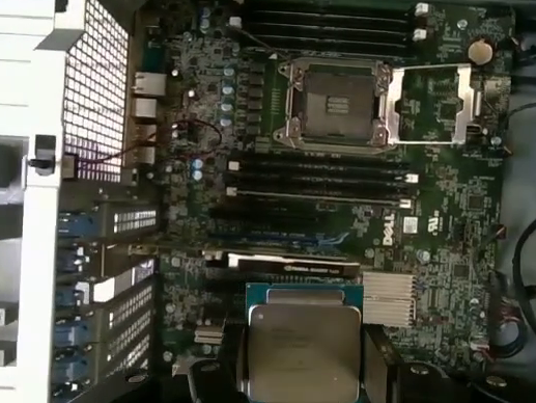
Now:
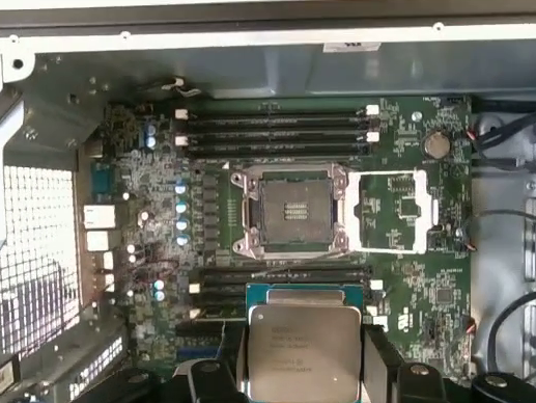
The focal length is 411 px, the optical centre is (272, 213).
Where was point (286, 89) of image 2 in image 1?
out of view
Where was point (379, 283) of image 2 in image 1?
[415, 177]
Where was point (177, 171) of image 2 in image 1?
[226, 57]
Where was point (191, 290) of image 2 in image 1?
[230, 167]
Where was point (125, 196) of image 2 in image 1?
[174, 73]
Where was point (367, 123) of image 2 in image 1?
[415, 22]
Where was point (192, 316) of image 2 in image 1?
[229, 192]
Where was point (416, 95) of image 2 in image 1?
[463, 3]
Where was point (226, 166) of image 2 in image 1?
[274, 56]
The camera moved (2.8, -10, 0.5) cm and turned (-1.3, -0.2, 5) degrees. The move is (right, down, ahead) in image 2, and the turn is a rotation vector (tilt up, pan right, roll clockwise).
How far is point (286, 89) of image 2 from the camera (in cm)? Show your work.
Match in image 1: out of view, so can't triangulate
Depth ≈ 30.7 cm
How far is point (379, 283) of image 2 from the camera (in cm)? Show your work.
Match in image 1: (415, 177)
Lens distortion: small
With the camera's turn undone = (415, 177) rotated by (1.3, 0.2, -5) degrees = (413, 155)
Disparity in y = 155 − 283 = -128 px
Pixels from centre = 155 − 213 = -58 px
Depth = (focal length × move down − pixels from centre × move ahead) ÷ disparity = (411 × (-10) − (-58) × 0.5) ÷ (-128) = (-4110 − (-29)) ÷ (-128) = -4081 ÷ (-128) = 31.9 cm
